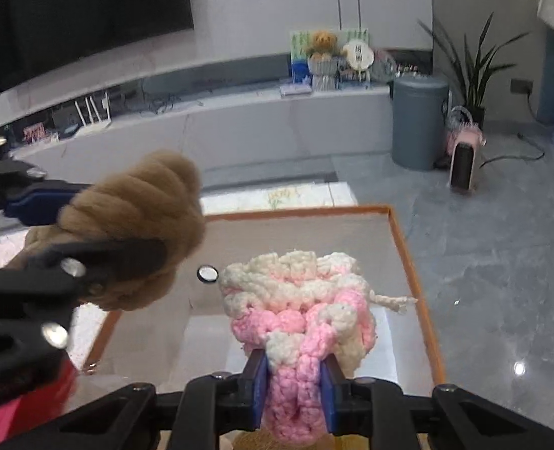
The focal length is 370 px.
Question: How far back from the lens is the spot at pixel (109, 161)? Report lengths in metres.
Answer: The spot at pixel (109, 161) sits about 1.72 m away.

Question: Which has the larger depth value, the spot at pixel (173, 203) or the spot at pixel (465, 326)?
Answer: That would be the spot at pixel (465, 326).

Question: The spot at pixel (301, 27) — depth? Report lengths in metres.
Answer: Roughly 1.66 m.

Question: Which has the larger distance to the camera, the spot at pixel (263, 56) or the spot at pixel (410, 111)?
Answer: The spot at pixel (263, 56) lies farther out.

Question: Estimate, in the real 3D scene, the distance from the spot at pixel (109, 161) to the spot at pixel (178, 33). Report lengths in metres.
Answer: Straight line: 0.71 m.

